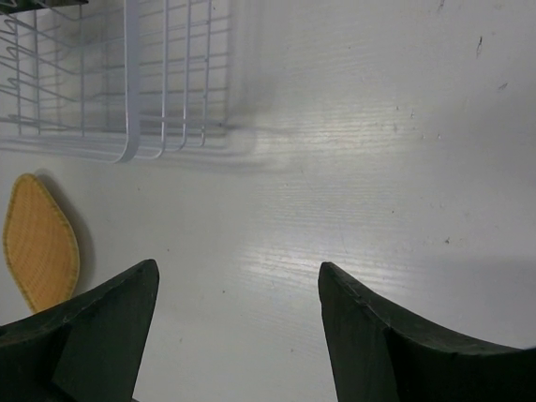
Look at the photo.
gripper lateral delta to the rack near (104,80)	Left by 17.1 cm.
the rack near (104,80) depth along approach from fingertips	32.7 cm.
